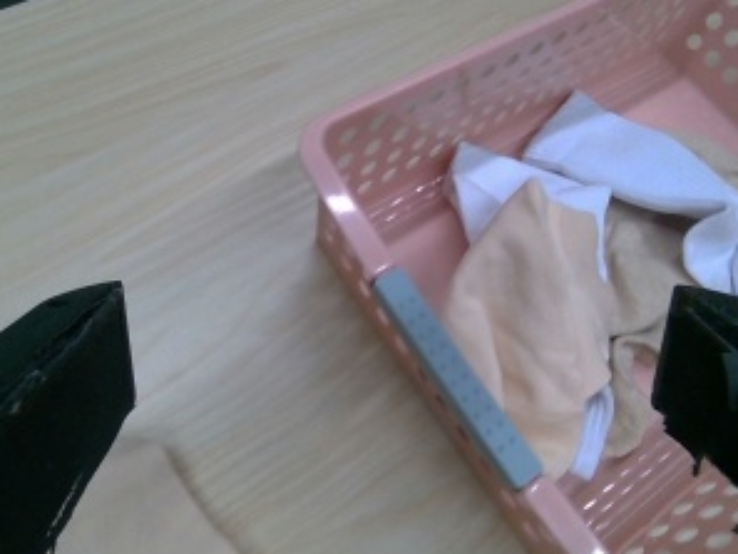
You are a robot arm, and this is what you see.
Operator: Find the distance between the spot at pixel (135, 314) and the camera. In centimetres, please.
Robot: 24.9 centimetres
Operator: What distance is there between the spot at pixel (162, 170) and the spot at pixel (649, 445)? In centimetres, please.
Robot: 27.7 centimetres
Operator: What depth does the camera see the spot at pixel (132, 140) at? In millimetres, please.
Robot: 284 millimetres
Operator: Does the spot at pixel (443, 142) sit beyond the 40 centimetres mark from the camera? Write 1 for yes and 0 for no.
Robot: 0
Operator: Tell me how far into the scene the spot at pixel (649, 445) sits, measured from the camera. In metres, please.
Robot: 0.259 metres
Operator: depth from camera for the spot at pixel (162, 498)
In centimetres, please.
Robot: 22.1 centimetres
